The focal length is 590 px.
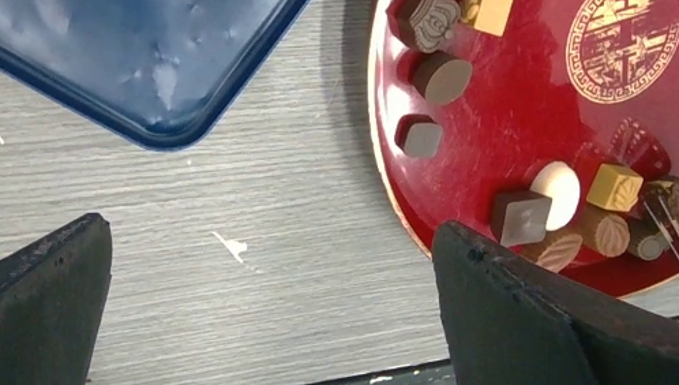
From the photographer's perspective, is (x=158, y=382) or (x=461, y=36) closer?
(x=461, y=36)

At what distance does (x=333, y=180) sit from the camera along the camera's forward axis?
30.1 centimetres

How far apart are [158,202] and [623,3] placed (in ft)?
0.829

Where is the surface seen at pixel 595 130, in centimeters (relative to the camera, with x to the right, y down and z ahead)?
(13.9, -3.5, 33.7)

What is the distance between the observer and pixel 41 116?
23.9 centimetres

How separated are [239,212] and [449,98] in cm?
11.5

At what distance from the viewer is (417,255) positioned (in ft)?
1.119

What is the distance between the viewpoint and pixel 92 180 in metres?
0.259

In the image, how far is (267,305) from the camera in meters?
0.322

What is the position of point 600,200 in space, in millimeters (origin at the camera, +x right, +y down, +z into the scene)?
(146, 4, 348)

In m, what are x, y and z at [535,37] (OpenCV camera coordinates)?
(0.096, -0.077, 0.299)

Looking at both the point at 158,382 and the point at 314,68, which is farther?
the point at 158,382

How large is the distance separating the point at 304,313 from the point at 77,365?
217 millimetres

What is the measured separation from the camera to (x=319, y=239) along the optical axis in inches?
12.38

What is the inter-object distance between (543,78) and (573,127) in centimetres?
3.8

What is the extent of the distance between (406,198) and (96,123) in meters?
0.160

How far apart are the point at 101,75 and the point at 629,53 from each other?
267 millimetres

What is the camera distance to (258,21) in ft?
0.823

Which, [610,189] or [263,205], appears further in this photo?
[610,189]

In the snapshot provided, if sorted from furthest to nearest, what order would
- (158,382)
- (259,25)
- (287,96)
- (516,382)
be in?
(158,382) → (287,96) → (259,25) → (516,382)

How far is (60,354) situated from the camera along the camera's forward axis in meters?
0.111

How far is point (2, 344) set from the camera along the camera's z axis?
0.087 m

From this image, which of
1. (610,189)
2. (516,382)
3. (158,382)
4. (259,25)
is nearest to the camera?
(516,382)
